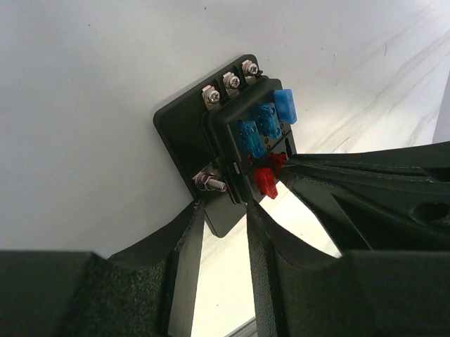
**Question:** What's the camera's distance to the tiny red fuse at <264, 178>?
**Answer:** 15.0 cm from the camera.

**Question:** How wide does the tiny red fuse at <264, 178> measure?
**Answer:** Something like 1.0 cm.

